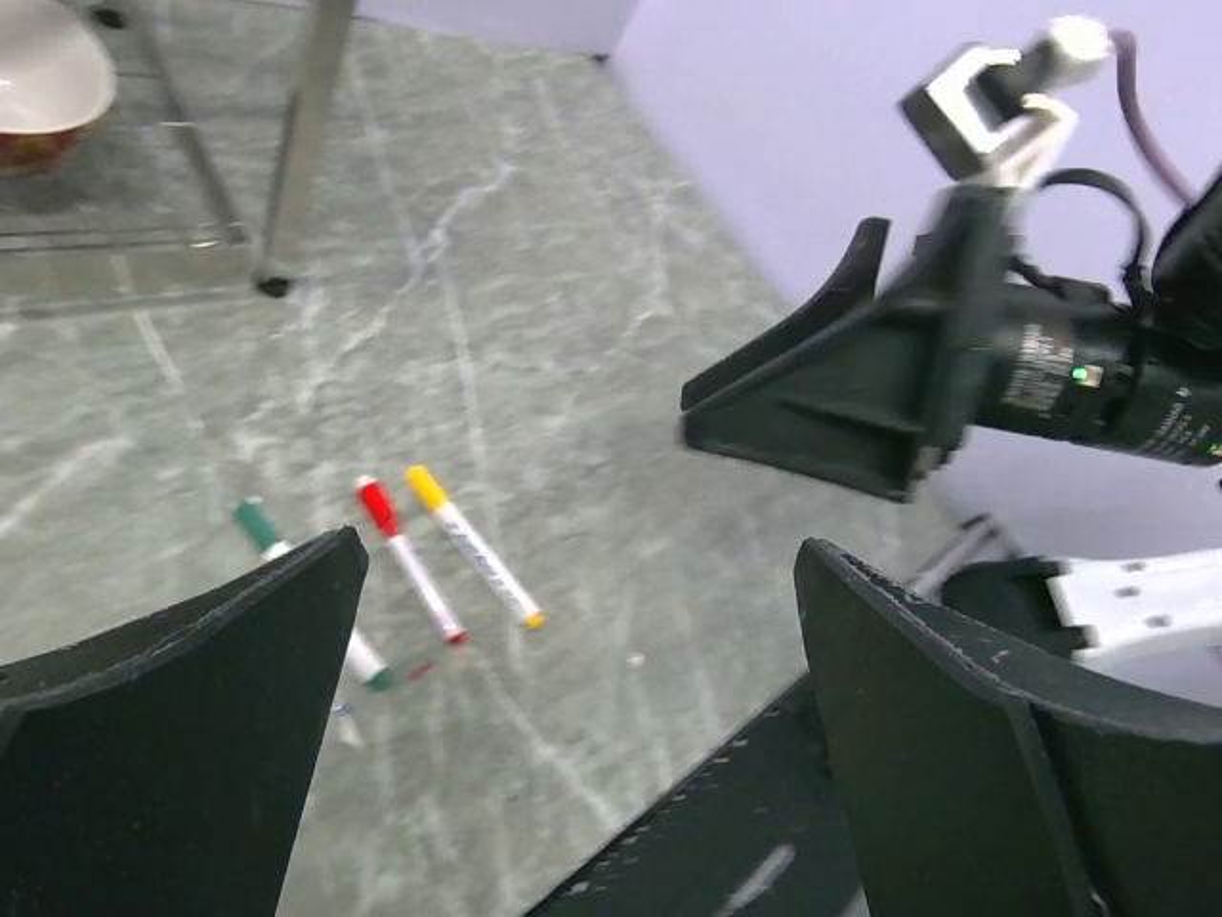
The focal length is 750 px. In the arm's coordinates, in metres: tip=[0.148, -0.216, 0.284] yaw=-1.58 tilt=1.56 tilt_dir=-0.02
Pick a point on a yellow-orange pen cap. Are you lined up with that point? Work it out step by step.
Yellow-orange pen cap: pixel (422, 482)
Going straight down, the gripper lands at: (290, 828)
Error right in the image ~ 0.025 m
Error up in the image ~ 0.198 m
Image right, in the arm's axes = (cos(yaw), sin(yaw)) = (cos(-1.58), sin(-1.58)) = (-0.009, -1.000)
Image up, in the arm's axes = (-sin(yaw), cos(yaw)) = (1.000, -0.009)
Move = error right * image right + error up * image up = 0.025 * (-0.009, -1.000) + 0.198 * (1.000, -0.009) = (0.198, -0.027) m
New position = tip + move = (0.148, -0.216) + (0.198, -0.027) = (0.346, -0.243) m
Distance to move = sqrt(0.198**2 + (-0.027)**2) = 0.200 m
Lined up (within 0.02 m)? 0.200 >= 0.02, so no
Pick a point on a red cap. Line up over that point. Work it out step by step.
Red cap: pixel (371, 491)
Going straight down, the gripper lands at: (290, 828)
Error right in the image ~ -0.005 m, after correcting for the viewing angle (in raw pixels, the point is right of the landing spot)
Error up in the image ~ 0.176 m
Image right, in the arm's axes = (cos(yaw), sin(yaw)) = (cos(-1.58), sin(-1.58)) = (-0.009, -1.000)
Image up, in the arm's axes = (-sin(yaw), cos(yaw)) = (1.000, -0.009)
Move = error right * image right + error up * image up = -0.005 * (-0.009, -1.000) + 0.176 * (1.000, -0.009) = (0.176, 0.003) m
New position = tip + move = (0.148, -0.216) + (0.176, 0.003) = (0.324, -0.213) m
Distance to move = sqrt(0.176**2 + 0.003**2) = 0.176 m
Lined up to begin with (within 0.02 m)? 0.176 >= 0.02, so no
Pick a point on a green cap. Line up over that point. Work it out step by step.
Green cap: pixel (249, 514)
Going straight down, the gripper lands at: (290, 828)
Error right in the image ~ -0.061 m
Error up in the image ~ 0.144 m
Image right, in the arm's axes = (cos(yaw), sin(yaw)) = (cos(-1.58), sin(-1.58)) = (-0.009, -1.000)
Image up, in the arm's axes = (-sin(yaw), cos(yaw)) = (1.000, -0.009)
Move = error right * image right + error up * image up = -0.061 * (-0.009, -1.000) + 0.144 * (1.000, -0.009) = (0.145, 0.060) m
New position = tip + move = (0.148, -0.216) + (0.145, 0.060) = (0.293, -0.156) m
Distance to move = sqrt(0.145**2 + 0.060**2) = 0.157 m
Lined up to begin with (within 0.02 m)? 0.157 >= 0.02, so no
